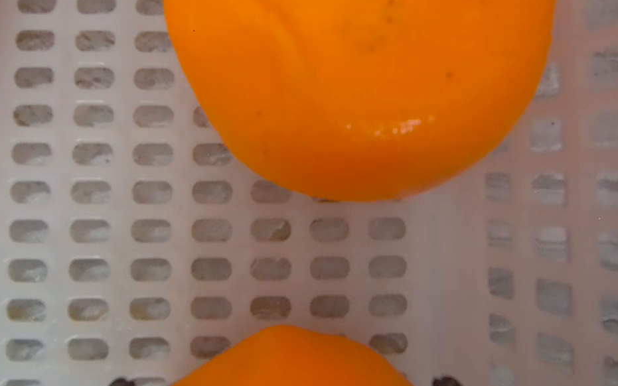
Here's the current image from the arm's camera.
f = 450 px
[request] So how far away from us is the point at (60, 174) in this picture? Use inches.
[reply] approximately 4.7 in
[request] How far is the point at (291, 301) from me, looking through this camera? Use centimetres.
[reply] approximately 12.5 cm
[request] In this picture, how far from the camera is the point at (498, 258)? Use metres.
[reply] approximately 0.121 m
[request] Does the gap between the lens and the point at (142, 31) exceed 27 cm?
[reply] no
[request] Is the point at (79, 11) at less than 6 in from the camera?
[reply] yes
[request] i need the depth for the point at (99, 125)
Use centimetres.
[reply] approximately 12.0 cm
